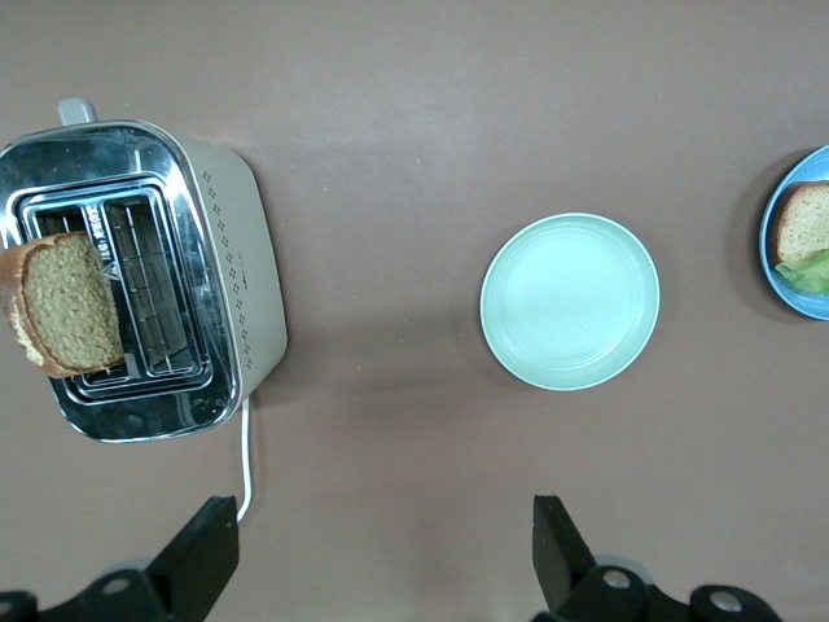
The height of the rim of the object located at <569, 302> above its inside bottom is 1.5 cm.
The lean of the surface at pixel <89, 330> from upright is 13°.
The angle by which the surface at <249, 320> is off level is 89°.
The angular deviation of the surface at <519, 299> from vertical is 88°.
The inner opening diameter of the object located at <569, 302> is 18.7 cm.
